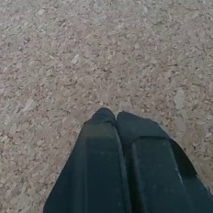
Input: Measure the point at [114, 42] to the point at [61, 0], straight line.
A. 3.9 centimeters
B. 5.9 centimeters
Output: A. 3.9 centimeters
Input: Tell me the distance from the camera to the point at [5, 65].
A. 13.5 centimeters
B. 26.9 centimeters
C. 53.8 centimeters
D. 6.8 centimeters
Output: A. 13.5 centimeters
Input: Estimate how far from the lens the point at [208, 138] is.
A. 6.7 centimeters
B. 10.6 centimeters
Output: B. 10.6 centimeters
